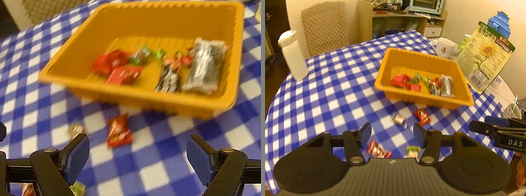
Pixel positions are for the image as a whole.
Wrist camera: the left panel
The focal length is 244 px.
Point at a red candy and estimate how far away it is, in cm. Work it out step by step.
Location: (119, 132)
Opposite edges: (114, 117), (120, 146)
Size in pixels = √((120 − 114)² + (146 − 117)²) = 30 px
Physical size ≈ 3.8 cm
Distance = focal length × physical size / size in pixels = 244 × 3.8 / 30 = 30.9 cm
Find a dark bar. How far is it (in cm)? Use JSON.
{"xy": [205, 63], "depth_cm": 33.0}
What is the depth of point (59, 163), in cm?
8.8
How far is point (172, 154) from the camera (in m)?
0.28
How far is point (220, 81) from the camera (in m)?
0.32
